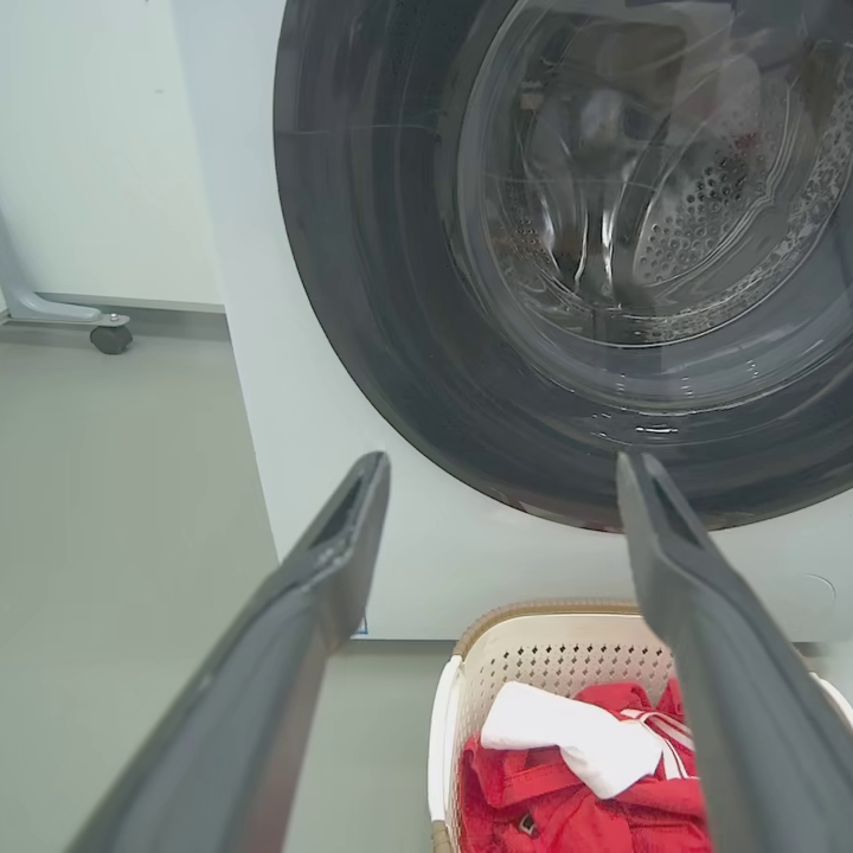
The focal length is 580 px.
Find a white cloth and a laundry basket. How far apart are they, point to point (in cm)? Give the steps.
White cloth: pixel (617, 750), depth ≈ 43.9 cm
Laundry basket: pixel (559, 647), depth ≈ 52.3 cm
Offset in the image plane ≈ 6.3 cm
Depth offset = 52.3 - 43.9 = 8.4 cm
Distance = sqrt(offset in the image plane^2 + depth offset^2) = sqrt(6.3^2 + 8.4^2) = 10.5 cm
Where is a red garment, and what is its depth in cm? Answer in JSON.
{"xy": [532, 813], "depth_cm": 44.6}
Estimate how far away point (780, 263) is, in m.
0.41
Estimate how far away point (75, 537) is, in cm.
70.2
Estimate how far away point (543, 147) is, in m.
0.36
